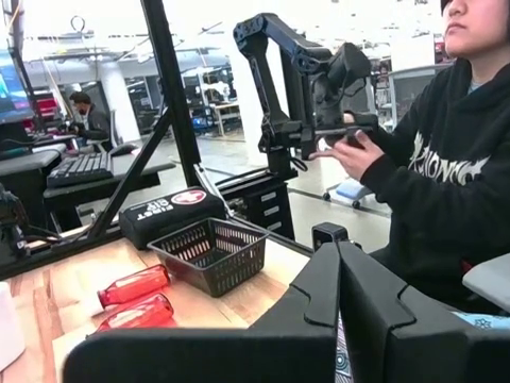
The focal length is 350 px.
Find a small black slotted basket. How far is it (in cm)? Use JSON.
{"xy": [210, 253], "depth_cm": 57.8}
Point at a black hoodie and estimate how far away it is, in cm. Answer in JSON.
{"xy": [485, 177], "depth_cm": 50.6}
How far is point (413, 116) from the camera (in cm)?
70.3
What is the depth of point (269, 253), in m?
0.546
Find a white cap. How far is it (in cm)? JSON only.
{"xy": [92, 307], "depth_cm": 46.7}
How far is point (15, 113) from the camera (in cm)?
125.4
